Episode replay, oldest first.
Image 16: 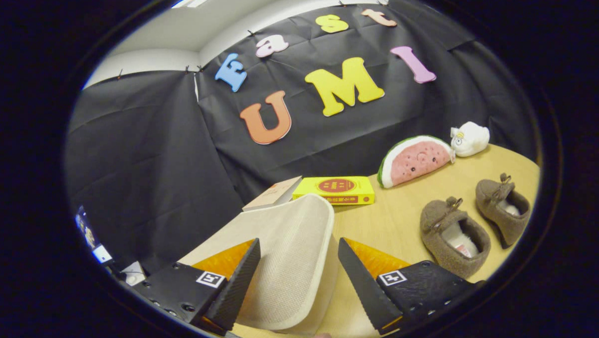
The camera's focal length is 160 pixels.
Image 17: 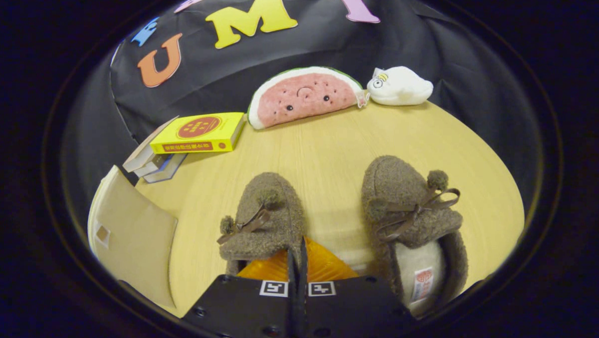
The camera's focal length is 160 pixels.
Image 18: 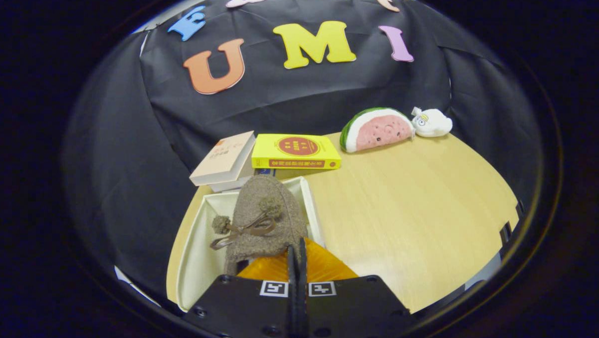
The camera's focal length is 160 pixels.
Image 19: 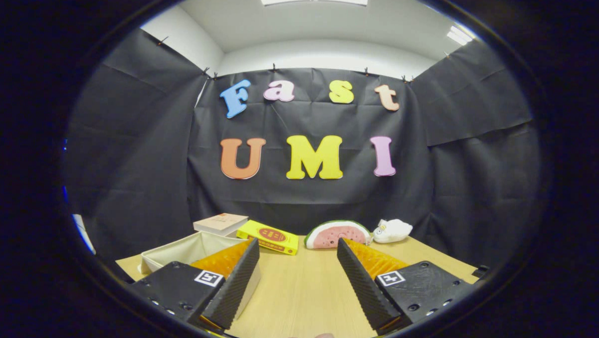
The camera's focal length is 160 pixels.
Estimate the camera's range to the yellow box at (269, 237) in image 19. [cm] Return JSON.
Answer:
{"result_cm": 62.9}
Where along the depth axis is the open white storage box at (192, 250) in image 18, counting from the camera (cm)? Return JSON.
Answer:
{"result_cm": 17.2}
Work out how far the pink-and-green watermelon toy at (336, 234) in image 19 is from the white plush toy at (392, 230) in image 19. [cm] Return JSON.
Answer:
{"result_cm": 27.5}
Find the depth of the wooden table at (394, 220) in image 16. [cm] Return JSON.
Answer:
{"result_cm": 31.9}
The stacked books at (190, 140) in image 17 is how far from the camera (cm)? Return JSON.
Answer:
{"result_cm": 33.3}
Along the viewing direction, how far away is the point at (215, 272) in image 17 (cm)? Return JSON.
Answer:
{"result_cm": 13.8}
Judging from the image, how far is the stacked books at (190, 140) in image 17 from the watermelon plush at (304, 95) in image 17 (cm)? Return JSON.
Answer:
{"result_cm": 31.3}
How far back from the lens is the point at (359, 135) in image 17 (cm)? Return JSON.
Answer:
{"result_cm": 31.0}
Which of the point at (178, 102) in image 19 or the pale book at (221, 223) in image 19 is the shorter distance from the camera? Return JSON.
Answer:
{"result": "pale book at (221, 223) in image 19"}
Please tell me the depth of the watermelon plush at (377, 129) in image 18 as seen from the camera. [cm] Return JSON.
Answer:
{"result_cm": 49.0}
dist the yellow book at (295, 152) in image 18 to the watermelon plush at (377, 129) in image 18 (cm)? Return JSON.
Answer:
{"result_cm": 29.2}
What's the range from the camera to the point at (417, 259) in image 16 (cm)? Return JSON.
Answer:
{"result_cm": 16.7}
